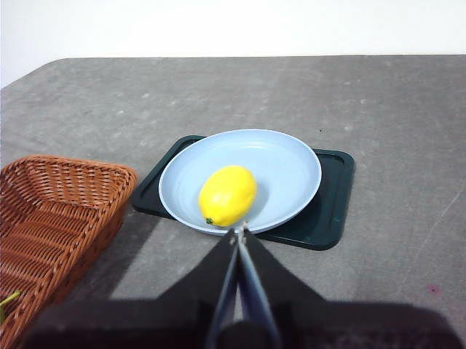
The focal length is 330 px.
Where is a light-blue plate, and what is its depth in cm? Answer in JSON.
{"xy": [284, 163], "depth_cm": 43.2}
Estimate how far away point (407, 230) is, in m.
0.34
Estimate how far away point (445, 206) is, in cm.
35.7
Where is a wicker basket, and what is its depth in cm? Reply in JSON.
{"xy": [51, 218], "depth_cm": 41.7}
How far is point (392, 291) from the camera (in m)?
0.30
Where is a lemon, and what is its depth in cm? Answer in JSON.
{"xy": [227, 195], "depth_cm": 34.3}
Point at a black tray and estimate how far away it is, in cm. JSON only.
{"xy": [328, 211], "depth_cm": 37.1}
